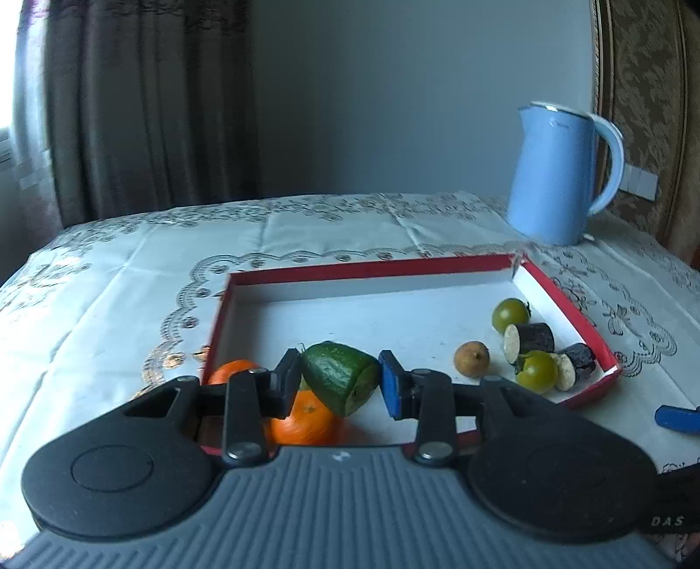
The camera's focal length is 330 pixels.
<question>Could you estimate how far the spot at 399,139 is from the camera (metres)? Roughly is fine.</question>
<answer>1.10 metres</answer>
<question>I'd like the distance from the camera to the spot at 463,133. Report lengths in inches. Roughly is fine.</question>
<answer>40 inches</answer>
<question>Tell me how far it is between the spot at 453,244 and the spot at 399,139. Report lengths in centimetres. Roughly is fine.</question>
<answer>80 centimetres</answer>
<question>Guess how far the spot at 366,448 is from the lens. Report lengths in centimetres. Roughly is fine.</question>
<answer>6 centimetres</answer>
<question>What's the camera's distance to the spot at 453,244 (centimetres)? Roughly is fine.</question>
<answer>44 centimetres</answer>
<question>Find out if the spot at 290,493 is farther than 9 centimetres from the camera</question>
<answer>no</answer>
